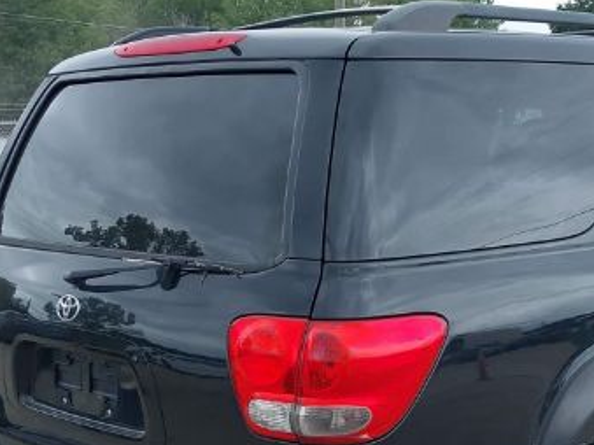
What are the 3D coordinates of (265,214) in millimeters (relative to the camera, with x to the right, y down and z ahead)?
(-75, -18, 2911)

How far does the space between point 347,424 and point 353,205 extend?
52cm

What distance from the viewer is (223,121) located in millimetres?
3140

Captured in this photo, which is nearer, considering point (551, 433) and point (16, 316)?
point (551, 433)

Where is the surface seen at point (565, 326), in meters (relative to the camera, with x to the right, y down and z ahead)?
(0.71, 0.27, 3.04)

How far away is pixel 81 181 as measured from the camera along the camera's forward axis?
3.53m

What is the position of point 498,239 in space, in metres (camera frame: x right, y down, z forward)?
(0.53, 0.04, 3.03)

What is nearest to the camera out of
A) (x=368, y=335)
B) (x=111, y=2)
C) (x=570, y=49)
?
(x=368, y=335)

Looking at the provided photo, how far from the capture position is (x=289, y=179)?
288cm

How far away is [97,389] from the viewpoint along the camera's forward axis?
10.6 ft

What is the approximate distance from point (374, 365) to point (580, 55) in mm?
1293

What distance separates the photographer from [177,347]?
2940 mm

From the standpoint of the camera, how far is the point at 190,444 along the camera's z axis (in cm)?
293

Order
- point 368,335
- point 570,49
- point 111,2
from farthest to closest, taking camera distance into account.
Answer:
1. point 111,2
2. point 570,49
3. point 368,335

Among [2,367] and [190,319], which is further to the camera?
[2,367]

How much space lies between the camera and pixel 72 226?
3485 millimetres

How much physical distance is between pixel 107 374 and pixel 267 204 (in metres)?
0.68

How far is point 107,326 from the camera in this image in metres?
3.15

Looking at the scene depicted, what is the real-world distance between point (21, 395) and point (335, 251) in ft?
4.10

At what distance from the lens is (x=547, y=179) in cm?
320

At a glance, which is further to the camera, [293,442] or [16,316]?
[16,316]

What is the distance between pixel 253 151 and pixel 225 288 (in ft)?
1.21

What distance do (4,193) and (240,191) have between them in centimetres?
121
